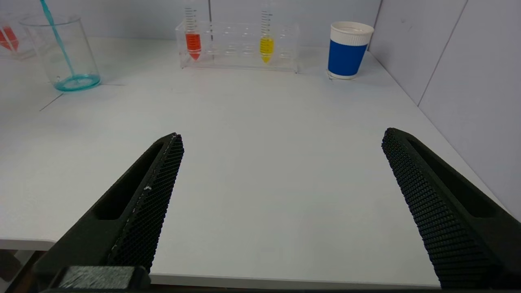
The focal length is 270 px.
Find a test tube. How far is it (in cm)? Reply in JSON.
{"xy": [192, 41], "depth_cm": 51.2}
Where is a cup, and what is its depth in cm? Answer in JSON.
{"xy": [351, 33], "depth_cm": 45.4}
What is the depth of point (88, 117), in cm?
38.0
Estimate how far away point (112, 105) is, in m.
0.41
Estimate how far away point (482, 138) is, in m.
0.31
